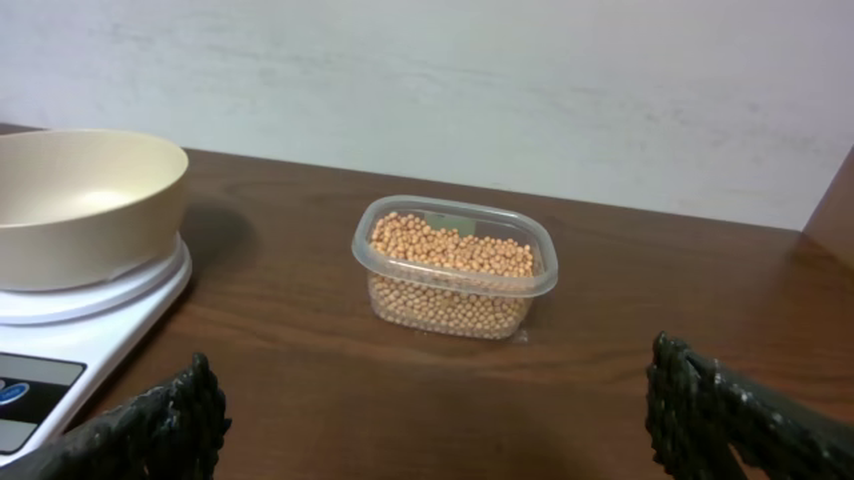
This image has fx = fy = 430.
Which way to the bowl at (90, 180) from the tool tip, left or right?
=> left
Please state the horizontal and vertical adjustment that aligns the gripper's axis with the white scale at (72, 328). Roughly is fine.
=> 23 cm left; 10 cm down
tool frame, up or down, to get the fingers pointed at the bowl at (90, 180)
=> down
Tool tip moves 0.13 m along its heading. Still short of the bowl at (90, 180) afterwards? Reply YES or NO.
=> YES
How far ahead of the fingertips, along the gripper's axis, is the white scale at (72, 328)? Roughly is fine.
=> approx. 16 cm
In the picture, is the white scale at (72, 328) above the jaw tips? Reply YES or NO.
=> YES
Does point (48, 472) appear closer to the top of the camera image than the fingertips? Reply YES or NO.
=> NO
